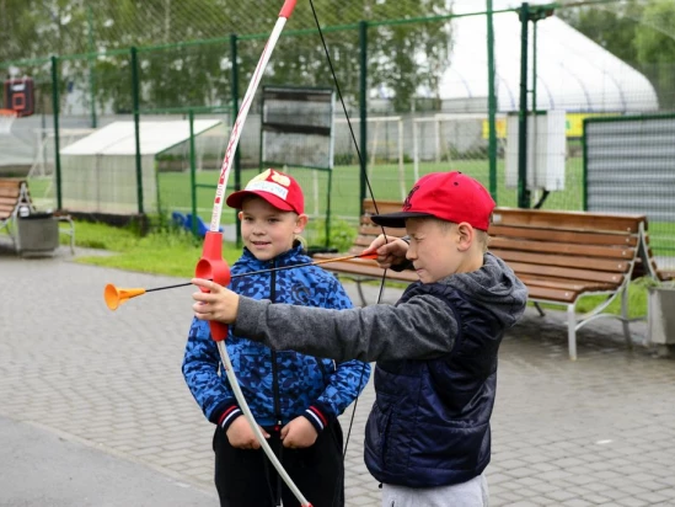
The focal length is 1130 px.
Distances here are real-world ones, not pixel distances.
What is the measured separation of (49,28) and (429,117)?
3325 centimetres

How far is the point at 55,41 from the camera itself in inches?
1824

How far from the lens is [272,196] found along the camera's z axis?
11.9 ft

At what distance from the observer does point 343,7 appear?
69.2 ft

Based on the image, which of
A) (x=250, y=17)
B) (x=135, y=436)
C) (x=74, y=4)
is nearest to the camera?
(x=135, y=436)

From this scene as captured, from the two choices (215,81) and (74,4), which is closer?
(215,81)

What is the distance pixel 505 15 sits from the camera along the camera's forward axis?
38.3ft

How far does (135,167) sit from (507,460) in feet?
43.9

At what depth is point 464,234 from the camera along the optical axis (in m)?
3.00

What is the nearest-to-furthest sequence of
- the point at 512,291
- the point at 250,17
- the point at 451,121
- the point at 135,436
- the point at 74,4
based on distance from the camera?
the point at 512,291, the point at 135,436, the point at 451,121, the point at 250,17, the point at 74,4

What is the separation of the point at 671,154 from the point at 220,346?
8.59 m

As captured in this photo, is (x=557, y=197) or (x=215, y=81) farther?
(x=215, y=81)

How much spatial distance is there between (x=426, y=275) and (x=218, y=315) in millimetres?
647

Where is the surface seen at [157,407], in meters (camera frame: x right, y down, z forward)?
(-1.21, 1.04, 7.64)

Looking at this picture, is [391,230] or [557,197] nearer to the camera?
[391,230]

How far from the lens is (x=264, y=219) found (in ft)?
12.1

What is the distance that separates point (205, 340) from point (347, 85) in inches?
605

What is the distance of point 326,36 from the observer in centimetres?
1930

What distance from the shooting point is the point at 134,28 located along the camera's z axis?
31.9 metres

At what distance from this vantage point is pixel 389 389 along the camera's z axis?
3043mm

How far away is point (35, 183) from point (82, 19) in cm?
1915

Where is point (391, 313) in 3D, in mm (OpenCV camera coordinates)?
(136, 150, 2846)

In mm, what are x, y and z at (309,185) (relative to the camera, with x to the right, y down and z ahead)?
(-513, -1238, 20603)
